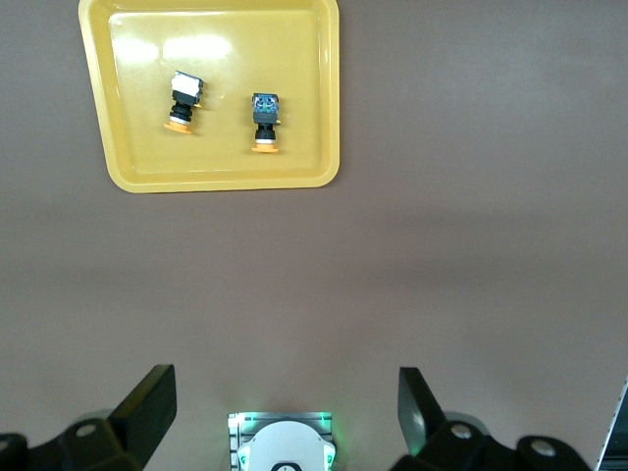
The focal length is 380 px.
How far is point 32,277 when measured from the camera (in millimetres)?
615

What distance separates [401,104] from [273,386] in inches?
21.08

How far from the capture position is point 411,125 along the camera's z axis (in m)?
0.571

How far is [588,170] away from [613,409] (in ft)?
1.668

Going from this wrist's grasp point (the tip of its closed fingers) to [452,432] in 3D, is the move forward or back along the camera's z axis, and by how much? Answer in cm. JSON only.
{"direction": "back", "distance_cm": 5.9}

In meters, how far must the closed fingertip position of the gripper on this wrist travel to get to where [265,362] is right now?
0.554

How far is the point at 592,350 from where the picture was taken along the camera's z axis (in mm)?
714

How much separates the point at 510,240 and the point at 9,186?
0.800m

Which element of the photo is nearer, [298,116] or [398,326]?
[298,116]

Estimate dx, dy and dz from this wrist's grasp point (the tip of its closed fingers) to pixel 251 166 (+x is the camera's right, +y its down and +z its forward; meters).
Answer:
(-0.088, -0.167, 0.414)

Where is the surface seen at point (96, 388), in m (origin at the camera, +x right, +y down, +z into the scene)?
(-0.401, 0.275, 0.685)

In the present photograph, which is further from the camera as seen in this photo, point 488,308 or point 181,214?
point 488,308

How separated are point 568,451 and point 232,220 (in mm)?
550

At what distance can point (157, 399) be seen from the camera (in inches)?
5.21

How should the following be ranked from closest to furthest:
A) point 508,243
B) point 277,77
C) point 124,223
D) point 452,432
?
1. point 452,432
2. point 277,77
3. point 124,223
4. point 508,243

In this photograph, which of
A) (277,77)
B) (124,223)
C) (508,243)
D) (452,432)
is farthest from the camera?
(508,243)

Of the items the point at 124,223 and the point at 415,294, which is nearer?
the point at 124,223

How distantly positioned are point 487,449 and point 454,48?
570mm

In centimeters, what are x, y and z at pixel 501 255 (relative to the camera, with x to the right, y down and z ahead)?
(31.6, 3.2, 64.4)

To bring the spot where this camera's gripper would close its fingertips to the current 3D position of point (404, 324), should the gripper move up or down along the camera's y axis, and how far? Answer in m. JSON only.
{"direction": "down", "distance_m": 0.096}

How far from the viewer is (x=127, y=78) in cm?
53.1

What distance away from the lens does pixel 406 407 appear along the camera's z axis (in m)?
0.135

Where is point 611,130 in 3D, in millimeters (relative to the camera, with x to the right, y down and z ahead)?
(462, -167, 588)

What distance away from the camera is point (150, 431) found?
4.98 inches

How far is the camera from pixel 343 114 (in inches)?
22.11

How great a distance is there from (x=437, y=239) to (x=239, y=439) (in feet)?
1.745

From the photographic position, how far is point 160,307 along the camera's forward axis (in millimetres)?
643
